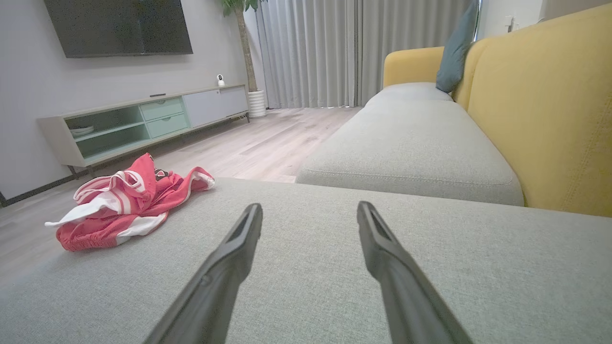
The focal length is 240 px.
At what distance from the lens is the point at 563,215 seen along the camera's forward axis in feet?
1.076

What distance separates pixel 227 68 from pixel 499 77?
10.750 ft

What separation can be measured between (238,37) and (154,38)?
1.406 meters

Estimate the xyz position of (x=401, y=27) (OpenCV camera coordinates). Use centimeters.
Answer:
(124.4, -214.0, 302.0)

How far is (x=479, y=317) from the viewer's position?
0.651ft

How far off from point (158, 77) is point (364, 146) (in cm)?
265.0

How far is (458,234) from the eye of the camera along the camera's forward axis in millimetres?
296

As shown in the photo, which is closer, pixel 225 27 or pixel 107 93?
pixel 107 93

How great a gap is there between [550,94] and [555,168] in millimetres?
169

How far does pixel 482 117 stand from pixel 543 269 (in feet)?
3.071

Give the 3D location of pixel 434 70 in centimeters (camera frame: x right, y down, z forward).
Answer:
(127.1, -119.1, 229.1)

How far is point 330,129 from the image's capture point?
2501mm

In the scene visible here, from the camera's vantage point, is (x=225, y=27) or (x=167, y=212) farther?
(x=225, y=27)

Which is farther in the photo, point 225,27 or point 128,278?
point 225,27

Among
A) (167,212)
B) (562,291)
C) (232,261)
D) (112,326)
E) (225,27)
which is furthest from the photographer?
(225,27)

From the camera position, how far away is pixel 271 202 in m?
0.427

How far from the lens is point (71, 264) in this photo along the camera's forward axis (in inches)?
13.42

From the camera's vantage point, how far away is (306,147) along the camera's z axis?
77.58 inches

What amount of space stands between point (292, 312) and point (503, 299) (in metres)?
0.195

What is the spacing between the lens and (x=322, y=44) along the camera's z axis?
3474 mm

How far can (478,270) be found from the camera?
24.1cm

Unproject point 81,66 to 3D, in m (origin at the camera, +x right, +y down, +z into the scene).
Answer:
(-1.823, -1.016, 1.822)

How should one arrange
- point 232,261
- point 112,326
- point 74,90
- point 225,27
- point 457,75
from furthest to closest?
point 225,27 → point 74,90 → point 457,75 → point 112,326 → point 232,261
